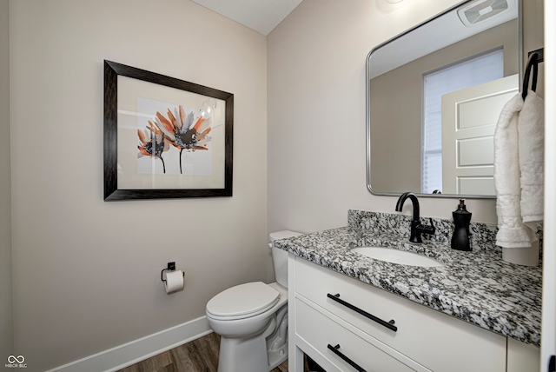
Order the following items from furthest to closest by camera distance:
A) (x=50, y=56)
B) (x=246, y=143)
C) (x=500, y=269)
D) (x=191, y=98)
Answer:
1. (x=246, y=143)
2. (x=191, y=98)
3. (x=50, y=56)
4. (x=500, y=269)

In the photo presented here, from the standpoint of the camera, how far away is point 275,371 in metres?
1.49

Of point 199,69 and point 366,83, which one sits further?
point 199,69

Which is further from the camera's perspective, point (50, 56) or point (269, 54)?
point (269, 54)

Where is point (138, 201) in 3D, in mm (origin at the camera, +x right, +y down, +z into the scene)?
(-961, 105, 1592)

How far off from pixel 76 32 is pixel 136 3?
45 cm

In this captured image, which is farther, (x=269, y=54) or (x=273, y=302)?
(x=269, y=54)

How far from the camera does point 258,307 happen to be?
1.35 m

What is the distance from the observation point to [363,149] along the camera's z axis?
1.40m

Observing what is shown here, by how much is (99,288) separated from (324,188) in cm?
161

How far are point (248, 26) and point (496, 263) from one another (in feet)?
7.77

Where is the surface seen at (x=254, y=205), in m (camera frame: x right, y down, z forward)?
(-0.22, 0.18, 2.17)

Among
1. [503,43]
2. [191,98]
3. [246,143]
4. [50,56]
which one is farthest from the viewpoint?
[246,143]

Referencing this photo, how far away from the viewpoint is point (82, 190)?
141 cm

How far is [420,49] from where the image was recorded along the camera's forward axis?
1.18 metres

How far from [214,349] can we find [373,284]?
1.51 meters

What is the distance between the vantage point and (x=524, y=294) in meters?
0.58

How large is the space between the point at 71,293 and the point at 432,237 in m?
2.04

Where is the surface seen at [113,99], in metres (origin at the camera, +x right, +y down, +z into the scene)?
(-1.05, -0.55, 1.47)

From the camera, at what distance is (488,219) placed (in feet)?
3.18

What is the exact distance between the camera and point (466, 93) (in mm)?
1029

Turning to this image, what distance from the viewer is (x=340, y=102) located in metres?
1.53

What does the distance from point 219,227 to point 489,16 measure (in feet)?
6.56
